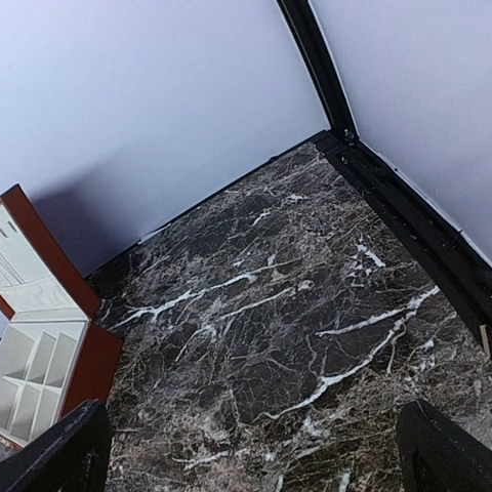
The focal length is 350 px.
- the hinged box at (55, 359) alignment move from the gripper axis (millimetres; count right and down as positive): (-263, 220)
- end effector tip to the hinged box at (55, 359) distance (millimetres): 415
